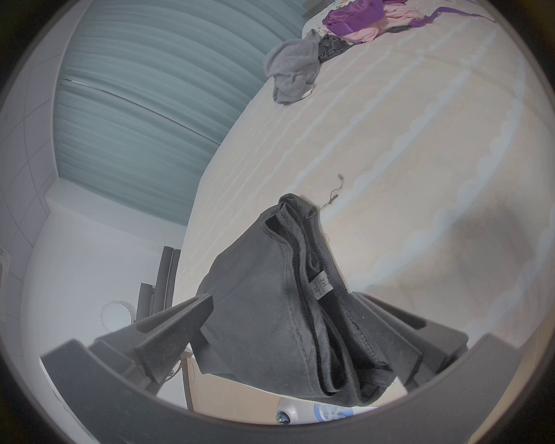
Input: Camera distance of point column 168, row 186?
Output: Around 172.7 centimeters
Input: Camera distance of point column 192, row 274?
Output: Around 49.6 centimeters
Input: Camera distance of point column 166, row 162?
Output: Around 145.9 centimeters
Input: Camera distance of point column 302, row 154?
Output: Around 21.6 centimeters
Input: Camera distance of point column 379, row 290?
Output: Around 9.2 centimeters
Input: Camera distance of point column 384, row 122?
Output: Around 12.4 centimeters
